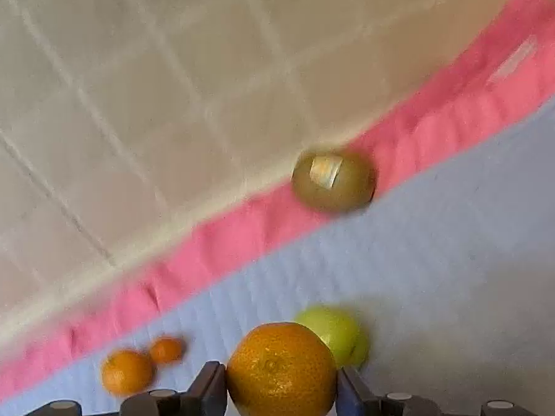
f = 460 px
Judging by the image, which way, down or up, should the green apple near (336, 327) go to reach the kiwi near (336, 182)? Up
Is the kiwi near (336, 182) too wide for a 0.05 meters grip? Yes
